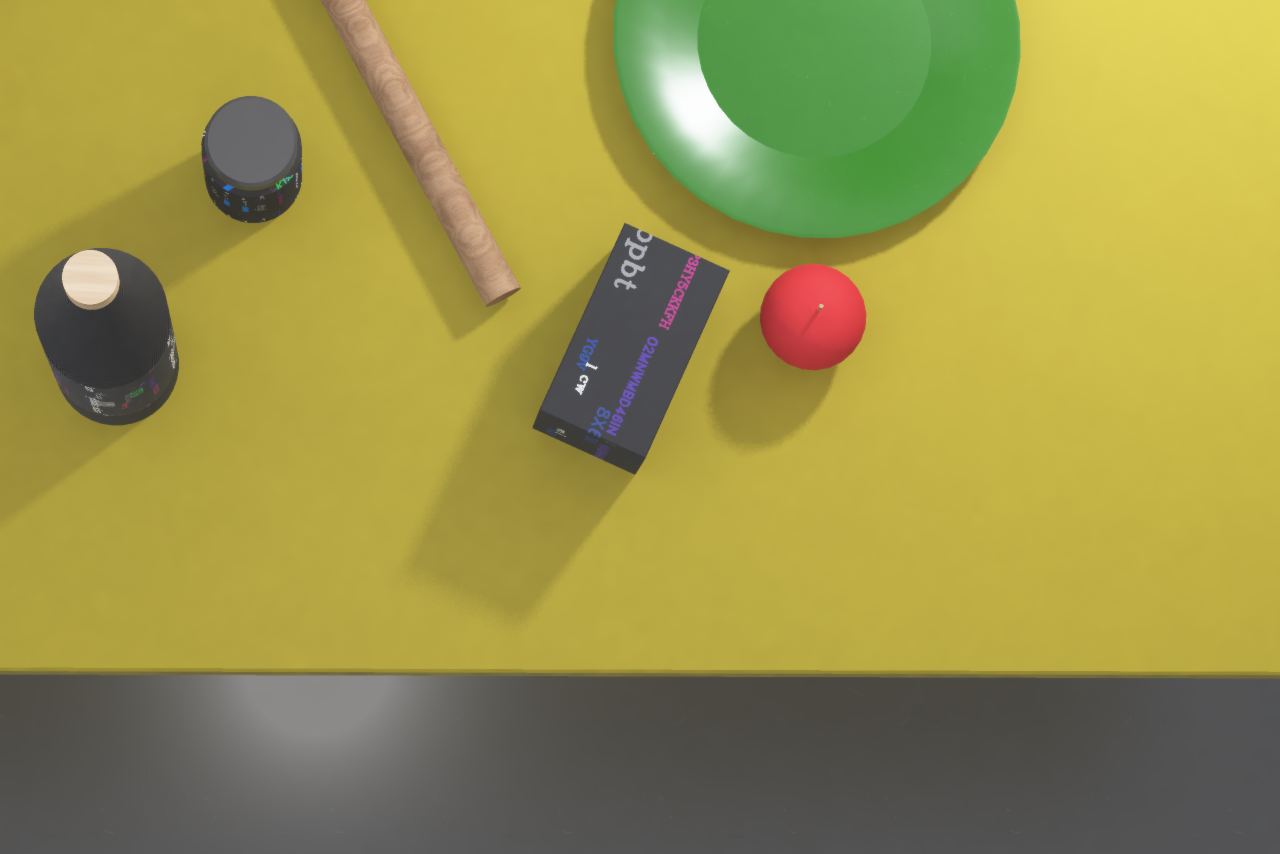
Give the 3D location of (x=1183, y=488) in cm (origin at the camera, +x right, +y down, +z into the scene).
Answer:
(34.1, 3.9, 248.2)

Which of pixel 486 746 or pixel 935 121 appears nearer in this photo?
pixel 935 121

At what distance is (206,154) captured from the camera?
235.4 cm

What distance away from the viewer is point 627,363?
238.6cm

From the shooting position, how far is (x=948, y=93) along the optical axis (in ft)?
8.19

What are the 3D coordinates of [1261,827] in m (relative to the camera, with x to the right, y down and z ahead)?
(0.501, 0.323, 3.189)

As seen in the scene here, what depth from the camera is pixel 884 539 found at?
96.91 inches

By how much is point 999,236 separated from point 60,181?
58.9 centimetres

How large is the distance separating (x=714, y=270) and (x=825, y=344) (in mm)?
84

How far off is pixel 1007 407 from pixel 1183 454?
0.12m

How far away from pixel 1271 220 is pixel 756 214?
0.33m

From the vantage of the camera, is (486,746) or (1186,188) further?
(486,746)

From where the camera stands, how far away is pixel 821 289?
2420 mm

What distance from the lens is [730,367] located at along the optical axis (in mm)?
2469

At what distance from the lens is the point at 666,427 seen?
246.0cm

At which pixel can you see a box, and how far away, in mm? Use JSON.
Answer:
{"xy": [630, 349], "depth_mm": 2388}

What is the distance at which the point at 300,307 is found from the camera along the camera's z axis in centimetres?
245.2
